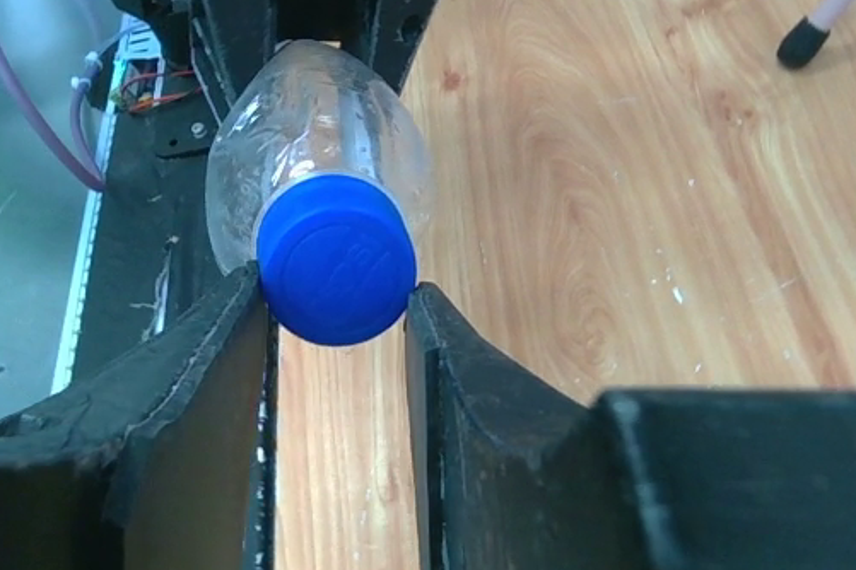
To pick up the cap at 334,241, how wide is it across?
Options: 0.028 metres | 0.049 metres
=> 0.028 metres
Which lies at the greater depth: the cap at 334,241 or the bottle at 294,120?
Options: the cap | the bottle
=> the bottle
